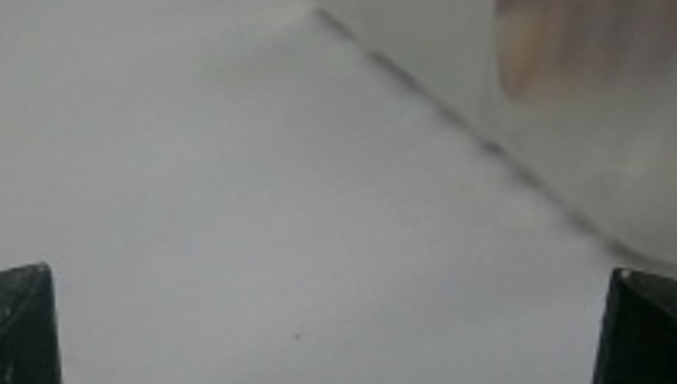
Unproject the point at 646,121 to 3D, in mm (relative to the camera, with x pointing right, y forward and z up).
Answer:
(75, 183, 17)

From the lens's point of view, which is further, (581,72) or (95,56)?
(95,56)

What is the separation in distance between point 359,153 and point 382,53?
56 millimetres

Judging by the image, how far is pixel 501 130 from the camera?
0.785 ft

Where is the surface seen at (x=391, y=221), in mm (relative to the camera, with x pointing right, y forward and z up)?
(16, 225, -10)

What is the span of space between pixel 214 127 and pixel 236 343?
0.10m

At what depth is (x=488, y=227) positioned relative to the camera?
221mm

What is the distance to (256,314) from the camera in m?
0.20

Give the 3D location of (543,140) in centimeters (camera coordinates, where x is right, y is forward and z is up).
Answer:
(6.0, 22.0, 1.5)

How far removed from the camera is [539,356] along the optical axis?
0.604 ft

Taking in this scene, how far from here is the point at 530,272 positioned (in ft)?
0.68

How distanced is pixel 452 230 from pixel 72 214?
12.5 centimetres

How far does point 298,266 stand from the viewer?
210 mm

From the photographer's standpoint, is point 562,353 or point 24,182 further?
point 24,182

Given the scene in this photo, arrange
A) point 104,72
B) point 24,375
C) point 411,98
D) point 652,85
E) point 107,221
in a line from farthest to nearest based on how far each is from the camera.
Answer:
point 104,72 > point 411,98 > point 107,221 > point 652,85 > point 24,375

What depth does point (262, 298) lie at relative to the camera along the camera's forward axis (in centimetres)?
20.0

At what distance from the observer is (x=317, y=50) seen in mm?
305

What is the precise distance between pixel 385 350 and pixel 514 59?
95 mm

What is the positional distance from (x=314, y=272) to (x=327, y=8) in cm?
15.1

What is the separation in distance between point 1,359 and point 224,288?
5.12 inches

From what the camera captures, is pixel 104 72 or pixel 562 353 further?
pixel 104 72

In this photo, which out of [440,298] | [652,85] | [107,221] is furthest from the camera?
[107,221]

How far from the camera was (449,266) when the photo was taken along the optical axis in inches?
8.22
